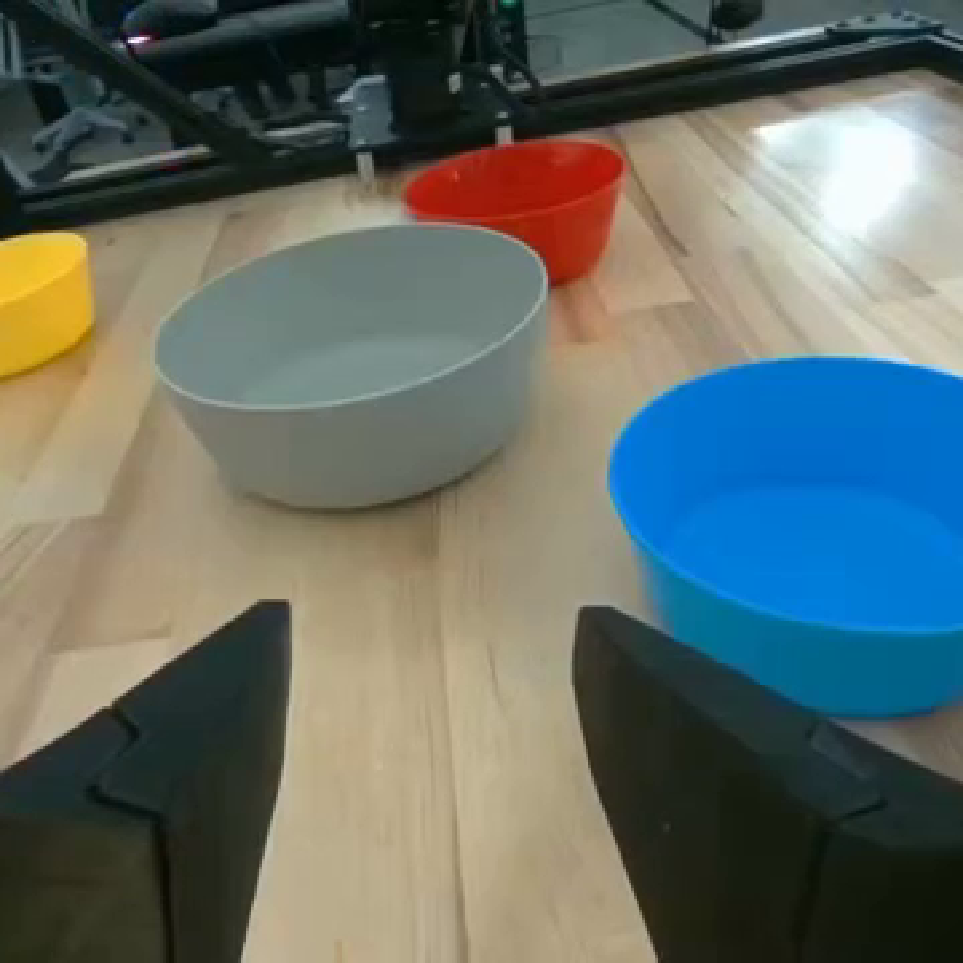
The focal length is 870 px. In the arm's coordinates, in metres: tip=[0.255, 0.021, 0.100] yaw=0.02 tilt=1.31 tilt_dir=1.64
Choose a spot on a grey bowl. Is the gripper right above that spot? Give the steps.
Grey bowl: at (354, 359)
Going straight down, the gripper lands: below the picture
Offset right in the picture ~ -0.037 m
Offset up in the picture ~ 0.297 m
Picture right, in the arm's axes = (cos(yaw), sin(yaw)) = (cos(0.02), sin(0.02)) = (1.000, 0.020)
Picture up, in the arm's axes = (-sin(yaw), cos(yaw)) = (-0.020, 1.000)
Move = offset right * picture right + offset up * picture up = -0.037 * (1.000, 0.020) + 0.297 * (-0.020, 1.000) = (-0.043, 0.296) m
New position = tip + move = (0.255, 0.021) + (-0.043, 0.296) = (0.212, 0.317) m
Length of the move = sqrt((-0.043)**2 + 0.296**2) = 0.299 m
Lined up (within 0.02 m)? 0.299 >= 0.02, so no
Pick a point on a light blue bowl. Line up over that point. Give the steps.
Light blue bowl: at (868, 525)
Going straight down, the gripper lands: below the picture
Offset right in the picture ~ 0.127 m
Offset up in the picture ~ 0.134 m
Picture right, in the arm's axes = (cos(yaw), sin(yaw)) = (cos(0.02), sin(0.02)) = (1.000, 0.020)
Picture up, in the arm's axes = (-sin(yaw), cos(yaw)) = (-0.020, 1.000)
Move = offset right * picture right + offset up * picture up = 0.127 * (1.000, 0.020) + 0.134 * (-0.020, 1.000) = (0.124, 0.137) m
New position = tip + move = (0.255, 0.021) + (0.124, 0.137) = (0.379, 0.158) m
Length of the move = sqrt(0.124**2 + 0.137**2) = 0.185 m
Already lined up (within 0.02 m)? 0.185 >= 0.02, so no
